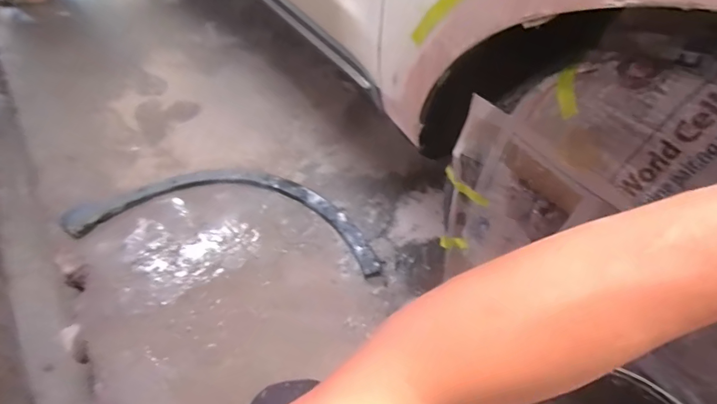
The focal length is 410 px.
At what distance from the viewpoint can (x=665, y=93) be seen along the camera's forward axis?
0.358 m

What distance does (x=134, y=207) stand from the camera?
3.572ft

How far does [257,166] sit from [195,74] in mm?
443

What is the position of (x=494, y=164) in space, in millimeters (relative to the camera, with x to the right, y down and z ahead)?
(186, -51, 560)

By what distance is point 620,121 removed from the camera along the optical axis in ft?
1.299

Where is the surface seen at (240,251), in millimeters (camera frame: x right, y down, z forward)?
(-292, 123, 1010)

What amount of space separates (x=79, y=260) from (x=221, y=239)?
35.6 centimetres

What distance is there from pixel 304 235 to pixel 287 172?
22.4cm

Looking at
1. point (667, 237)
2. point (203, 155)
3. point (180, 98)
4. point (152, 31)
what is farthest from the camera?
point (152, 31)

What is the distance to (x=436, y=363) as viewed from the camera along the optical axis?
21.2 centimetres

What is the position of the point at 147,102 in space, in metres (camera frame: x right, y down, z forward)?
(-0.663, -0.311, 1.285)

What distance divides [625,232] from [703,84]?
23.5 centimetres

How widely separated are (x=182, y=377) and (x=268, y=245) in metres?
0.336

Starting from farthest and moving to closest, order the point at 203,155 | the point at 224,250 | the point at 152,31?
1. the point at 152,31
2. the point at 203,155
3. the point at 224,250

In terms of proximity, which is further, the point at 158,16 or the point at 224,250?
the point at 158,16

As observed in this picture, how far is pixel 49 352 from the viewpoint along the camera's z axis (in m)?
1.170

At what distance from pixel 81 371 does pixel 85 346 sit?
29.1 centimetres

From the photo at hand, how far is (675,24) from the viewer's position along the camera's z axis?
376mm

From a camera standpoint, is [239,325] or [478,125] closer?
[478,125]

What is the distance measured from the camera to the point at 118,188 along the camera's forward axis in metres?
1.135

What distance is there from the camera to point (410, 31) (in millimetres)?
547

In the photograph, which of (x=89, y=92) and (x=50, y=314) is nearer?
(x=50, y=314)

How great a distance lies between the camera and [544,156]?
1.584 ft
